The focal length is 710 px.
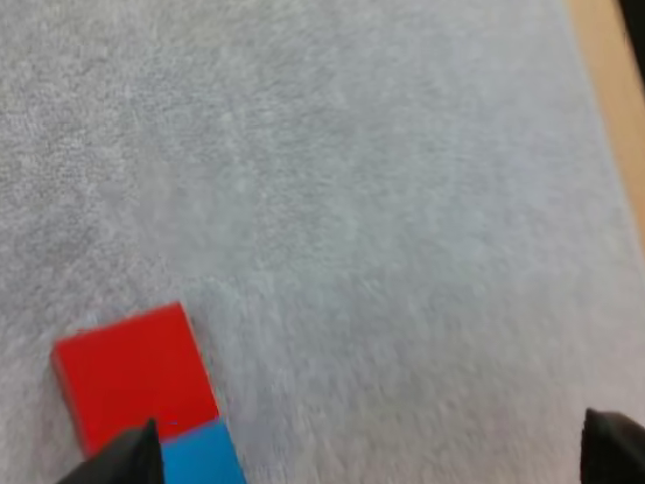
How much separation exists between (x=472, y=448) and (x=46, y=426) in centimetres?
17.2

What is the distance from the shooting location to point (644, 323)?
35.8 cm

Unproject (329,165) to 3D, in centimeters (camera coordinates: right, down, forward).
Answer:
(0.3, -3.3, 30.9)

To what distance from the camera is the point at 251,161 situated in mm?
296

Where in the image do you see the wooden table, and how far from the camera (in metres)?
(629, 93), 0.394 metres

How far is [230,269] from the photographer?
281 mm

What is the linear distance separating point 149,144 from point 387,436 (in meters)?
0.15

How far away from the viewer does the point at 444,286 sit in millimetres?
318

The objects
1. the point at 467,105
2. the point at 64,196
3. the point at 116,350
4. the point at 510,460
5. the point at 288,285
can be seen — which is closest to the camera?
the point at 116,350

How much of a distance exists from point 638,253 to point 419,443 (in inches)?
6.46

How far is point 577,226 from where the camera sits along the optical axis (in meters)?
0.36

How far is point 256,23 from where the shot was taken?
1.024 feet

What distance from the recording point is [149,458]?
0.338 feet

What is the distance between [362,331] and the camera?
0.30m

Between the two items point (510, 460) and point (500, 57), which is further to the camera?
point (500, 57)

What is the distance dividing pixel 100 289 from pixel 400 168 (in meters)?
0.14

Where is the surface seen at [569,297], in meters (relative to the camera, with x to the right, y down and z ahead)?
(0.120, 0.027, 0.344)

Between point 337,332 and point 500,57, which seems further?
point 500,57
